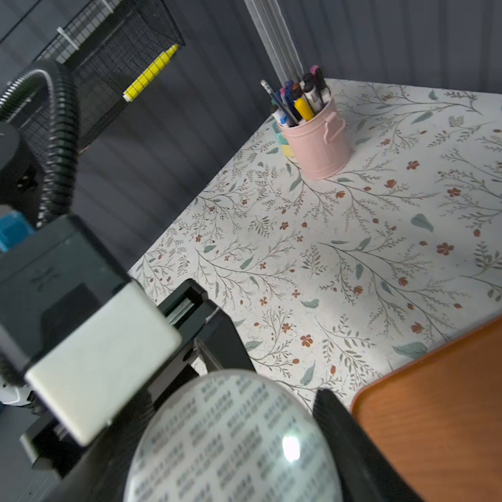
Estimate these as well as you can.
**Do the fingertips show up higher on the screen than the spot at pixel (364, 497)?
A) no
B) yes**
B

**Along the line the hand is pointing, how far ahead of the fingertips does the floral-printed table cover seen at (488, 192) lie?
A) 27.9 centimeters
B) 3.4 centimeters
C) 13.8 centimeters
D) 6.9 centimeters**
A

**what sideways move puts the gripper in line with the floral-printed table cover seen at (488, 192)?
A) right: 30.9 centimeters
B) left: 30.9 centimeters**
A

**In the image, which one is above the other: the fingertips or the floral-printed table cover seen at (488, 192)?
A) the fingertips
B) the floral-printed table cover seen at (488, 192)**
B

